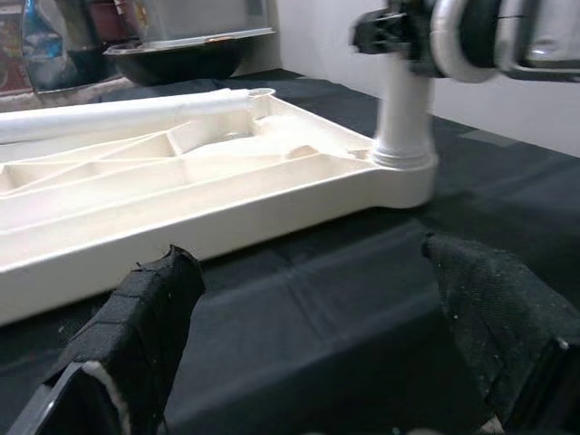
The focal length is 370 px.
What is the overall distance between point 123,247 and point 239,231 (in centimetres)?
7.4

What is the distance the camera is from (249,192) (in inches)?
11.19

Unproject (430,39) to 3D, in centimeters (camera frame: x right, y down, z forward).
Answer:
(8.5, -11.0, 22.6)

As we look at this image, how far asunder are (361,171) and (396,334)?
0.129 meters

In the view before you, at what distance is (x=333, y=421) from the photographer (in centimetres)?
17.3

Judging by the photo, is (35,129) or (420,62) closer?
(420,62)

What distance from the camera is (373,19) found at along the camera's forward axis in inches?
10.21

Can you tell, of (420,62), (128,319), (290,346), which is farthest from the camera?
(420,62)

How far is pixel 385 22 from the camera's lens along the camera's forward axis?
25.0cm

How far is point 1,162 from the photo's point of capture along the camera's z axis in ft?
1.245

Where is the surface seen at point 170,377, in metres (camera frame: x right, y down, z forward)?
(-0.026, 0.034, 0.078)

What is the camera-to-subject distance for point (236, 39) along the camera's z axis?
2.675 feet

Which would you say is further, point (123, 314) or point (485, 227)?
point (485, 227)

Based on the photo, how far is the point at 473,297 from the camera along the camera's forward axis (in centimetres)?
8.2

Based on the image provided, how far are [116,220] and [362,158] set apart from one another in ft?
0.658

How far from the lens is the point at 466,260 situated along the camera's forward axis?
0.270 feet

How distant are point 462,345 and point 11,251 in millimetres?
258

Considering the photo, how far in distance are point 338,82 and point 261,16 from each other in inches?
9.63

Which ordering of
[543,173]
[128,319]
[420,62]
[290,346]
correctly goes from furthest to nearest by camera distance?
[543,173] > [420,62] > [290,346] > [128,319]

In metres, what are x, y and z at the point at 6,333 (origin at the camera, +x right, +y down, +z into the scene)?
(-0.164, 0.066, 0.210)

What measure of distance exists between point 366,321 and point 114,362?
6.46 inches

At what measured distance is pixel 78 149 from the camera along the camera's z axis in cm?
40.4

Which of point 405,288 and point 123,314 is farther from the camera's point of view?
point 405,288
